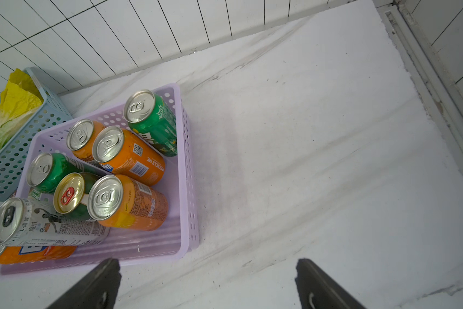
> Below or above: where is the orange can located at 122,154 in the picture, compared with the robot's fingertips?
above
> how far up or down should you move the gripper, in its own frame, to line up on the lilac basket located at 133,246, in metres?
down: 0.180 m
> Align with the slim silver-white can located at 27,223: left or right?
left
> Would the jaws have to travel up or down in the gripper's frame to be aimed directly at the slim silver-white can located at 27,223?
down
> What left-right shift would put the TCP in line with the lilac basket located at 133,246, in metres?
left: 0.134 m
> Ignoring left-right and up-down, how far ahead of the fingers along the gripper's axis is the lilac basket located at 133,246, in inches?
6.6 in
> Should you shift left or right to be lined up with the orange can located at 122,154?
left
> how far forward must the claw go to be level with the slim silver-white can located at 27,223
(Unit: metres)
0.113 m
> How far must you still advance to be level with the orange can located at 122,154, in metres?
0.174 m
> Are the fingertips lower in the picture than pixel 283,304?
no
